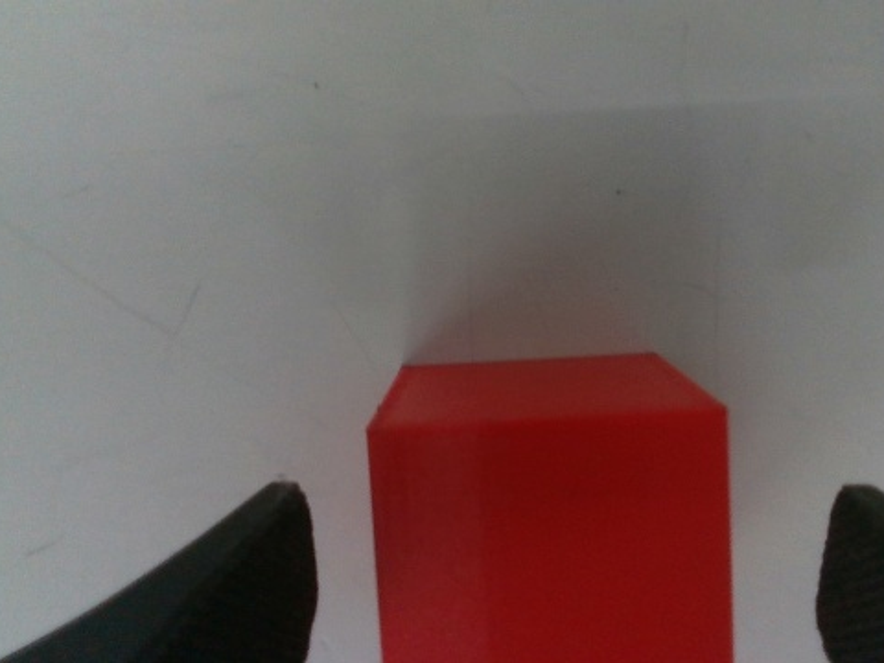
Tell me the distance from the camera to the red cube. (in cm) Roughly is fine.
It's roughly 11 cm from the lens.
